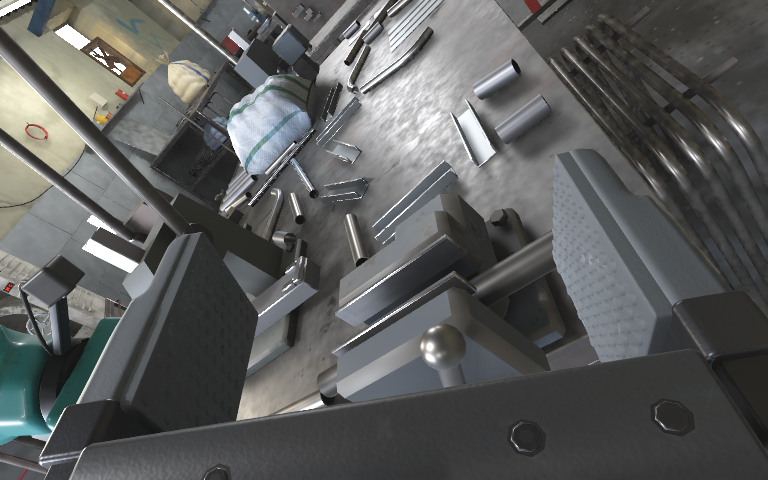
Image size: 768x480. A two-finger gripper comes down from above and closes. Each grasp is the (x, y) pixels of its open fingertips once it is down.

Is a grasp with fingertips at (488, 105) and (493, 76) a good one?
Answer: Yes

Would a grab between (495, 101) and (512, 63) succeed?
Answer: Yes

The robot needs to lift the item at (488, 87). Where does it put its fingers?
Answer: [[473, 100], [528, 68]]

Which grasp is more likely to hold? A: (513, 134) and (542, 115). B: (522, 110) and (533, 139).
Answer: B

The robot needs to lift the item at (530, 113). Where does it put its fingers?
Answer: [[498, 144], [556, 102]]

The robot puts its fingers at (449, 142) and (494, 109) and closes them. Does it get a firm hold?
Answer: Yes

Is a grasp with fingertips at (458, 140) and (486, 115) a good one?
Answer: Yes

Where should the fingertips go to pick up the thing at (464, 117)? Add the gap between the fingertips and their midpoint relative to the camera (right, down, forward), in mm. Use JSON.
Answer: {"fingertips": [[459, 146], [490, 120]], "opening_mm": 52, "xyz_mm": [119, -139, 590]}

